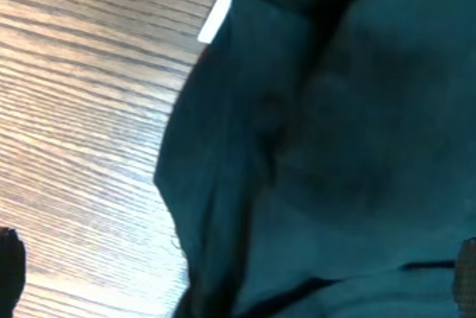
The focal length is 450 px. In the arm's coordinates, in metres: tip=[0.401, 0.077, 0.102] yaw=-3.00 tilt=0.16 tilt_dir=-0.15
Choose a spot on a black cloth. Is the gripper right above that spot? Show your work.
Black cloth: pixel (430, 102)
Spot straight below the gripper: (278, 75)
Gap right in the image ≈ 0.062 m
Gap up in the image ≈ -0.005 m
Image right, in the arm's axes = (cos(yaw), sin(yaw)) = (cos(-3.00), sin(-3.00)) = (-0.990, -0.141)
Image up, in the arm's axes = (-sin(yaw), cos(yaw)) = (0.141, -0.990)
Move = gap right × image right + gap up × image up = 0.062 × (-0.990, -0.141) + (-0.005) × (0.141, -0.990) = (-0.062, -0.004) m
Target = tip + move = (0.401, 0.077) + (-0.062, -0.004) = (0.339, 0.073) m
Distance to move = √((-0.062)² + (-0.004)²) = 0.062 m
Lined up (within 0.02 m)? 0.062 ≥ 0.02, so no
